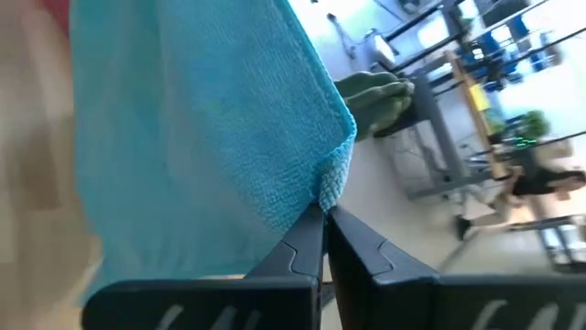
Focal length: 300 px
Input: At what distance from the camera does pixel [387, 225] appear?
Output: 2.731 m, roughly.
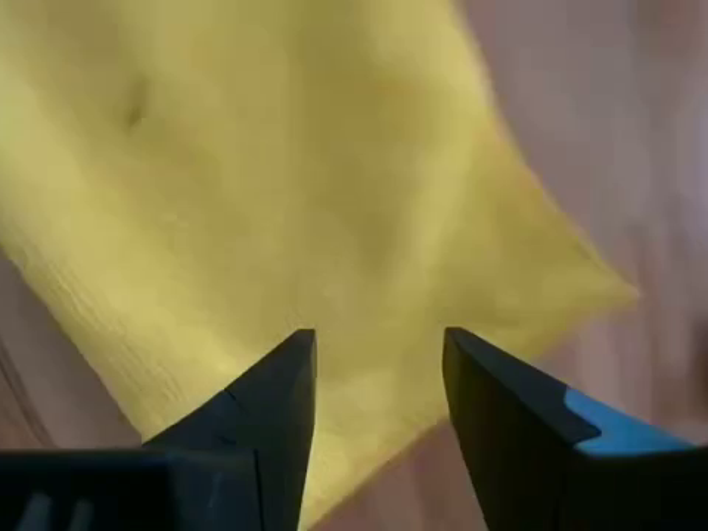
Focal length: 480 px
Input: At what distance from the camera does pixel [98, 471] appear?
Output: 0.034 m, roughly.
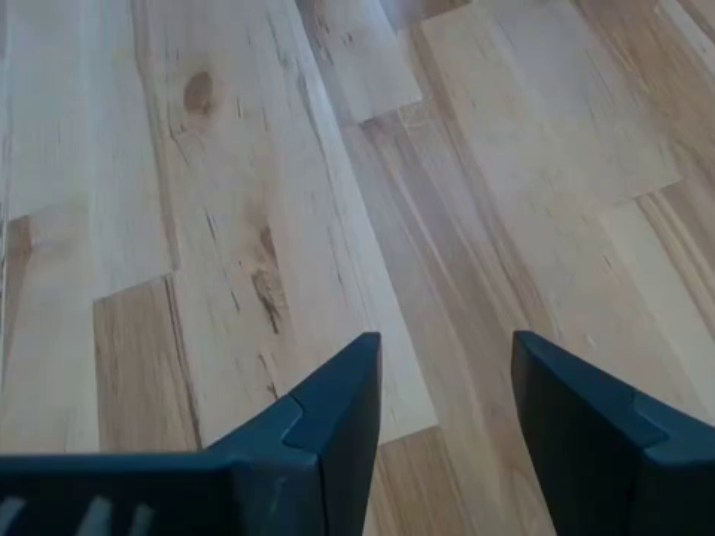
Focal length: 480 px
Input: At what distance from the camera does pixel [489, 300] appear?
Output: 0.185 m, roughly.
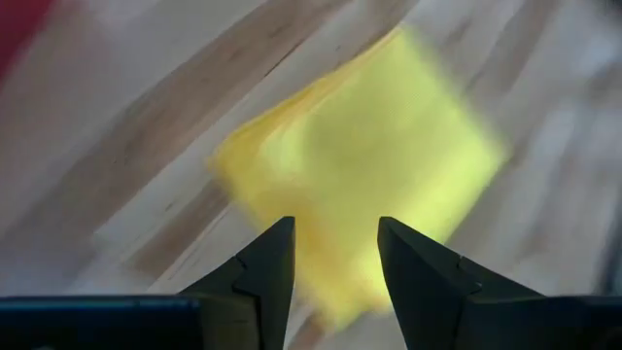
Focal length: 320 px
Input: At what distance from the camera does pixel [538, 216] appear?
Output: 0.296 m, roughly.
